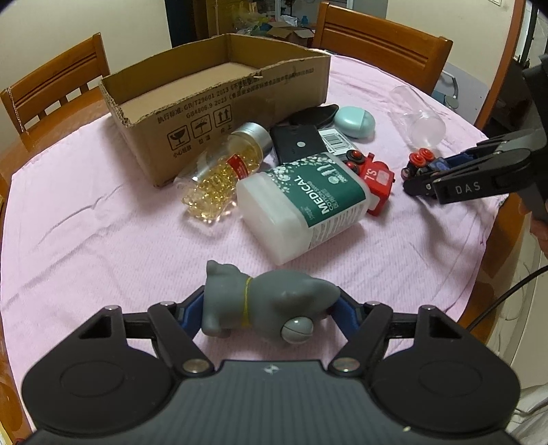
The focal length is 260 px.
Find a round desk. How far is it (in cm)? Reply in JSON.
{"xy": [480, 301], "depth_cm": 15.7}
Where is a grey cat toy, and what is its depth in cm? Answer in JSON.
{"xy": [236, 291], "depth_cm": 12.0}
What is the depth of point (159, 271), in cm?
17.6
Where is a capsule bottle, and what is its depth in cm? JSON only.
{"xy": [223, 170], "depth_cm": 18.9}
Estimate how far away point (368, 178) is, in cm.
19.5
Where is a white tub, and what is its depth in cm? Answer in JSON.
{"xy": [305, 202], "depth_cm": 16.1}
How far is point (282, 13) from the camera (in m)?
2.98
